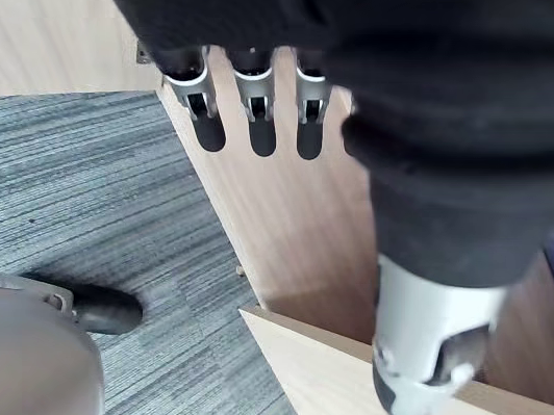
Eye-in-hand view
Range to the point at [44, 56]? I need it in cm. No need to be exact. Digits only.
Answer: 43
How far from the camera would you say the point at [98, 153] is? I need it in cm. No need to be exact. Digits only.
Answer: 57
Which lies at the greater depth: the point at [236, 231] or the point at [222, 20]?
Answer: point at [236, 231]
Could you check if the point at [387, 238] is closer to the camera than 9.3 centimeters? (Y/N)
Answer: Y
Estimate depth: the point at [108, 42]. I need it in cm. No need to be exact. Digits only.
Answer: 43
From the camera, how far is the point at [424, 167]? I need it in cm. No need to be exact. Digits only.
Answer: 5
